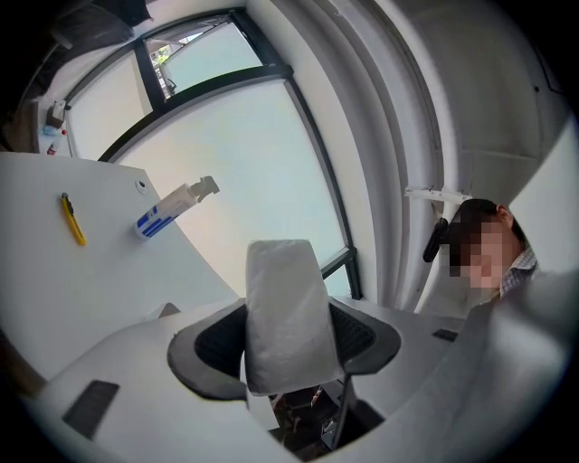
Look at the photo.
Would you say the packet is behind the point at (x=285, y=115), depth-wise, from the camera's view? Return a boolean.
False

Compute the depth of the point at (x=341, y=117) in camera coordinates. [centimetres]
61.8

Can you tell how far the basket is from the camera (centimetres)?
Basket not found

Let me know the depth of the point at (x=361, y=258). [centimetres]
131.1

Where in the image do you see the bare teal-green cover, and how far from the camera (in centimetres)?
Not in the image

